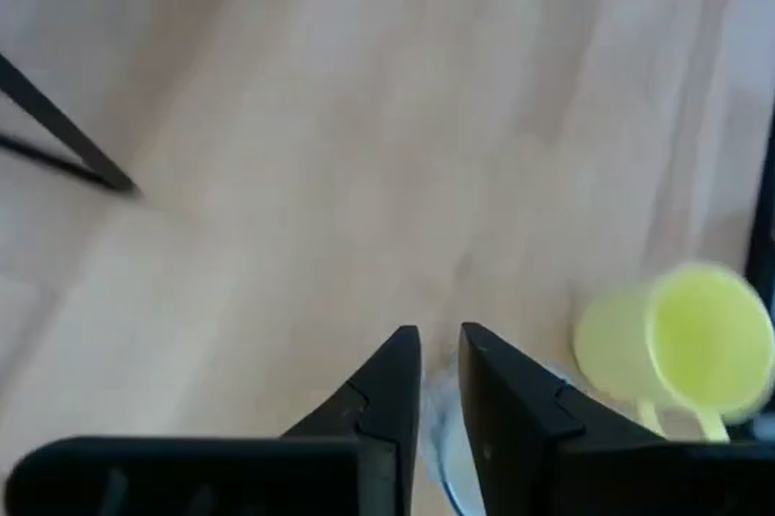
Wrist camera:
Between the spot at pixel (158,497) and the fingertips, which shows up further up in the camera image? the fingertips
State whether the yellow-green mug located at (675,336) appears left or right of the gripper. right
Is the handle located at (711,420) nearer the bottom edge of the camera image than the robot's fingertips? yes
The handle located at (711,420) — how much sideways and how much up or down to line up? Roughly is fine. right by 174 millimeters, down by 117 millimeters
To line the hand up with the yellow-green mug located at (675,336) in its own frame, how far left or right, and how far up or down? right by 191 millimeters, down by 101 millimeters
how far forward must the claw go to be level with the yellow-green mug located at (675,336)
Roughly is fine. 188 millimeters
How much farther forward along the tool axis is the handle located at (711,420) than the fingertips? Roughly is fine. 118 millimeters
